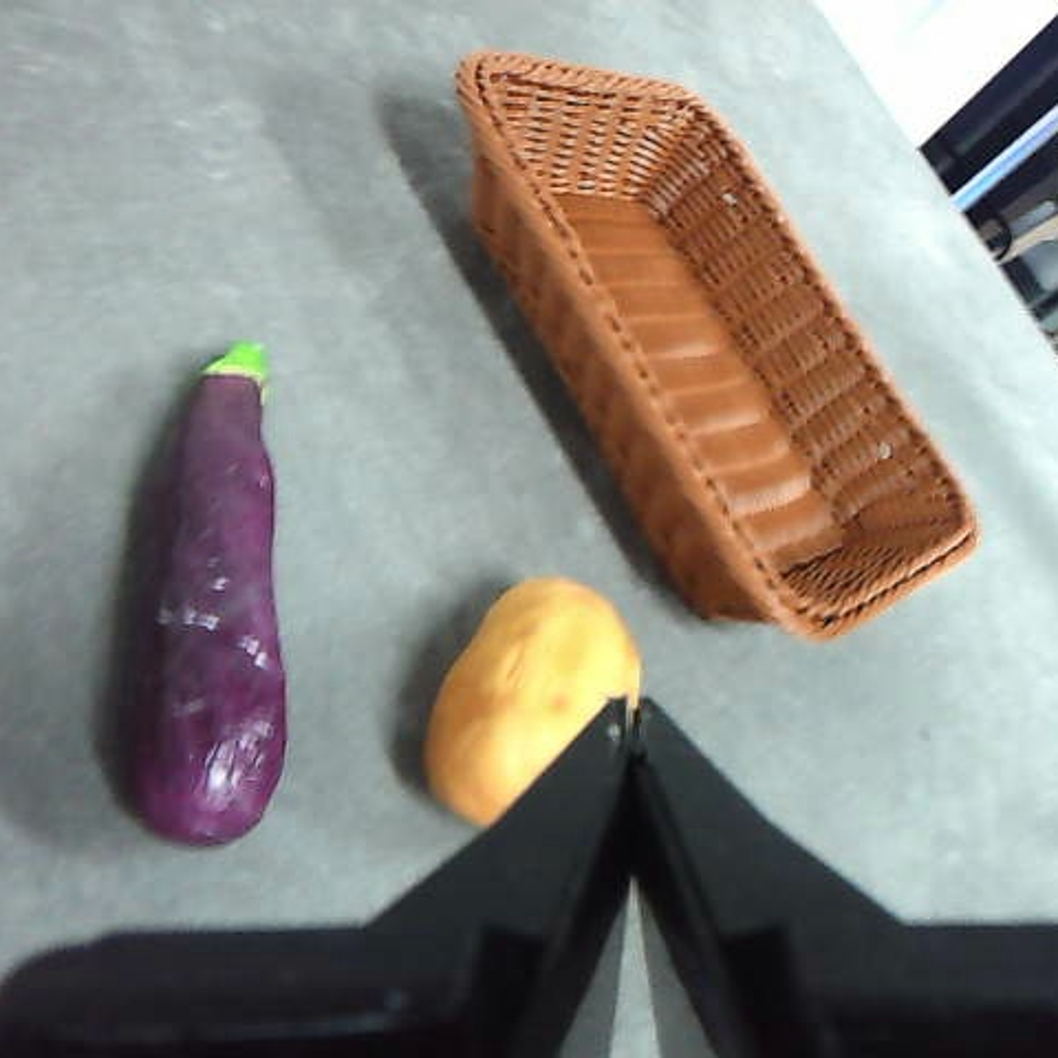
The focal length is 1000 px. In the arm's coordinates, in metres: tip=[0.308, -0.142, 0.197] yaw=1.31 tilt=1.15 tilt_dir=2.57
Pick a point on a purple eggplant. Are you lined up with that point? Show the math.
Purple eggplant: at (208, 715)
Going straight down, the gripper lands at: (218, 1037)
Offset right in the image ≈ -0.031 m
Offset up in the image ≈ 0.058 m
Image right, in the arm's axes = (cos(yaw), sin(yaw)) = (cos(1.31), sin(1.31)) = (0.258, 0.966)
Image up, in the arm's axes = (-sin(yaw), cos(yaw)) = (-0.966, 0.258)
Move = offset right × image right + offset up × image up = -0.031 × (0.258, 0.966) + 0.058 × (-0.966, 0.258) = (-0.064, -0.015) m
Target = tip + move = (0.308, -0.142) + (-0.064, -0.015) = (0.244, -0.157) m
Distance to move = √((-0.064)² + (-0.015)²) = 0.066 m
Lined up (within 0.02 m)? 0.066 ≥ 0.02, so no
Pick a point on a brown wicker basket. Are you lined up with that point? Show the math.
Brown wicker basket: at (796, 501)
Going straight down, the gripper lands at: (218, 1037)
Offset right in the image ≈ 0.219 m
Offset up in the image ≈ 0.275 m
Image right, in the arm's axes = (cos(yaw), sin(yaw)) = (cos(1.31), sin(1.31)) = (0.258, 0.966)
Image up, in the arm's axes = (-sin(yaw), cos(yaw)) = (-0.966, 0.258)
Move = offset right × image right + offset up × image up = 0.219 × (0.258, 0.966) + 0.275 × (-0.966, 0.258) = (-0.209, 0.283) m
Target = tip + move = (0.308, -0.142) + (-0.209, 0.283) = (0.099, 0.141) m
Distance to move = √((-0.209)² + 0.283²) = 0.352 m
Lined up (within 0.02 m)? 0.352 ≥ 0.02, so no
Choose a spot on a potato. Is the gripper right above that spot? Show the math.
Potato: at (552, 651)
Going straight down, the gripper lands at: (218, 1037)
Offset right in the image ≈ 0.058 m
Offset up in the image ≈ 0.102 m
Image right, in the arm's axes = (cos(yaw), sin(yaw)) = (cos(1.31), sin(1.31)) = (0.258, 0.966)
Image up, in the arm's axes = (-sin(yaw), cos(yaw)) = (-0.966, 0.258)
Move = offset right × image right + offset up × image up = 0.058 × (0.258, 0.966) + 0.102 × (-0.966, 0.258) = (-0.084, 0.082) m
Target = tip + move = (0.308, -0.142) + (-0.084, 0.082) = (0.224, -0.060) m
Distance to move = √((-0.084)² + 0.082²) = 0.117 m
Lined up (within 0.02 m)? 0.117 ≥ 0.02, so no
